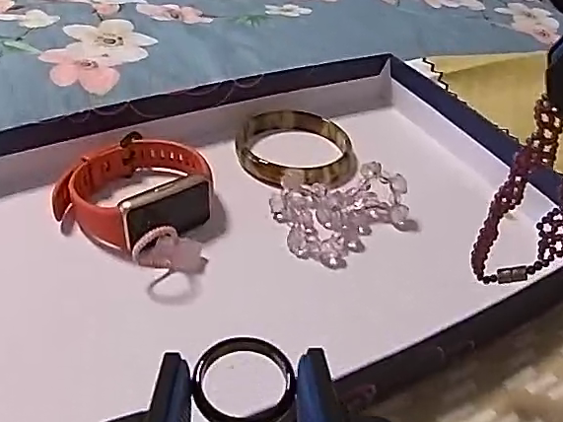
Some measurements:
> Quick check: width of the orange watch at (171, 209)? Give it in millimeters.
70 mm
